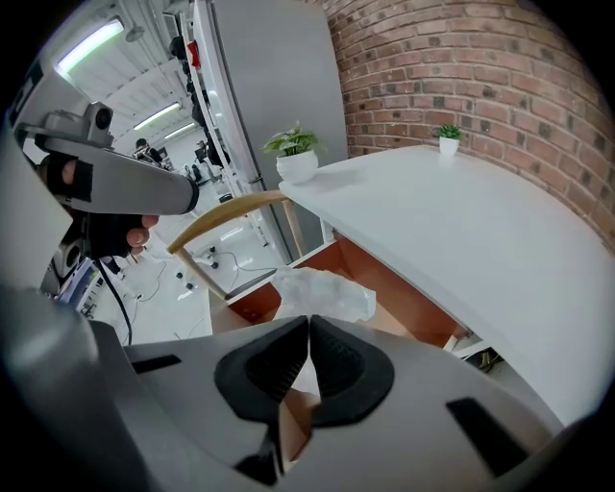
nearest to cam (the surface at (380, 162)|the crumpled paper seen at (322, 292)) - the crumpled paper seen at (322, 292)
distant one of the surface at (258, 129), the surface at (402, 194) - the surface at (258, 129)
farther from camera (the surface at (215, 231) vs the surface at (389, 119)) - the surface at (215, 231)
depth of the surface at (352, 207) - 0.135m
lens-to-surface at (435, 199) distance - 0.121m
